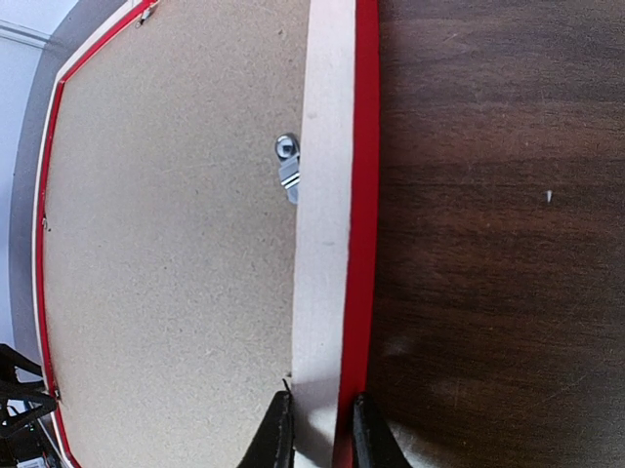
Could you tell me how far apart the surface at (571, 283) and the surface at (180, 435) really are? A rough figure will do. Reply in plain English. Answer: ~174 millimeters
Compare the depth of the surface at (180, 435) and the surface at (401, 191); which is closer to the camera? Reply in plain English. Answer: The surface at (401, 191), it seems.
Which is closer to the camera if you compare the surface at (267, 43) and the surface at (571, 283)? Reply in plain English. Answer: The surface at (571, 283) is closer.
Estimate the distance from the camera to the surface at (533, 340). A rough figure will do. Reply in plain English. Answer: Roughly 69 millimeters.
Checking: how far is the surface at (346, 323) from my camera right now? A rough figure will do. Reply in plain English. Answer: Its depth is about 81 millimeters.
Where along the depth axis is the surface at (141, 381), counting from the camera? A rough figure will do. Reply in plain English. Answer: Maybe 150 millimeters.
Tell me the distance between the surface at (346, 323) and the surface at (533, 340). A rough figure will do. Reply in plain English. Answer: They're about 52 millimeters apart.
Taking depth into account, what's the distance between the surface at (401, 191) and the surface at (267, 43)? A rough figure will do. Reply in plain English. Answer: Straight line: 77 millimeters.
